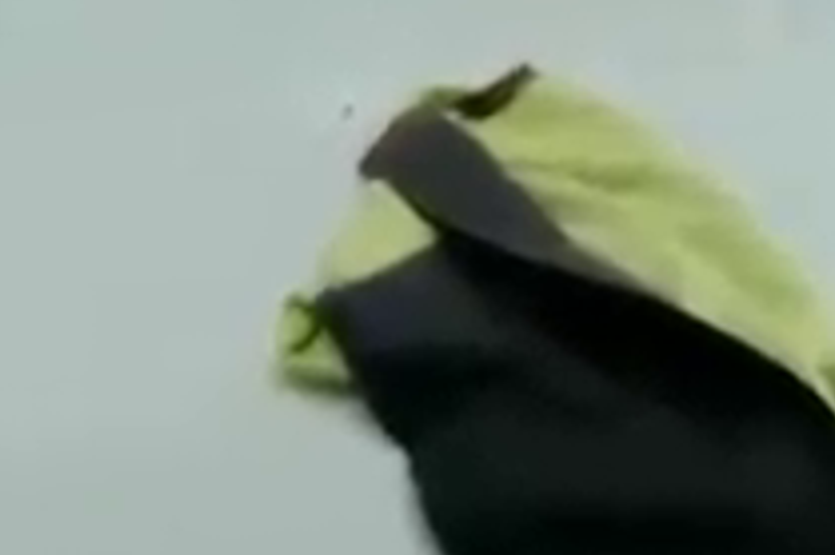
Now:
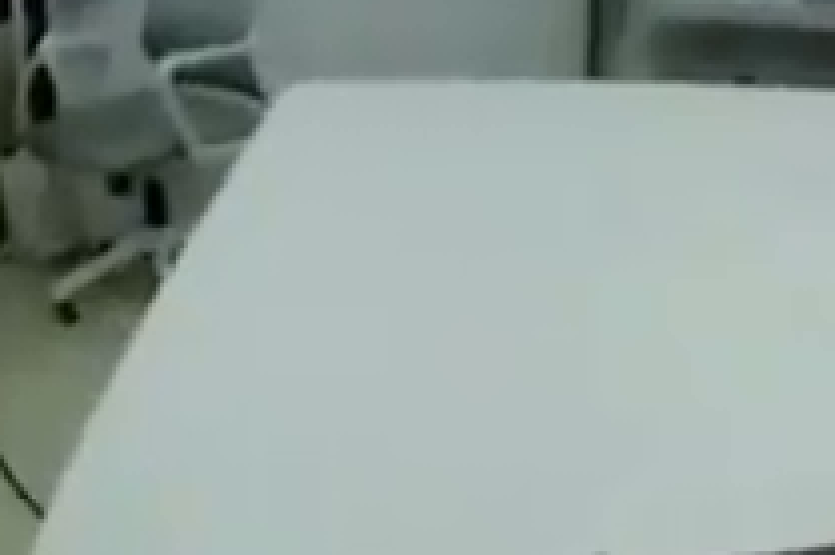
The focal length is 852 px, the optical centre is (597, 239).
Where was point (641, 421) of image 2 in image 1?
[0, 211]
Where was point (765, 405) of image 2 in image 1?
[108, 185]
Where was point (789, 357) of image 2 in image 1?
[157, 147]
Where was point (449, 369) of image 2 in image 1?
out of view
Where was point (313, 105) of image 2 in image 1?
out of view
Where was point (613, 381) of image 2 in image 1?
out of view
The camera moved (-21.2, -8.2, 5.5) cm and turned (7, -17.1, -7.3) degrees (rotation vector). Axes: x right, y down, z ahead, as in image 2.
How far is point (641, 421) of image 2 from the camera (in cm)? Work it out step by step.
In image 1: (0, 211)
Lens distortion: too large to triangulate
Depth by eye ~ 39.1 cm
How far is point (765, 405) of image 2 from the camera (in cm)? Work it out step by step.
In image 1: (108, 185)
Lens distortion: too large to triangulate
Depth by eye ~ 40.7 cm
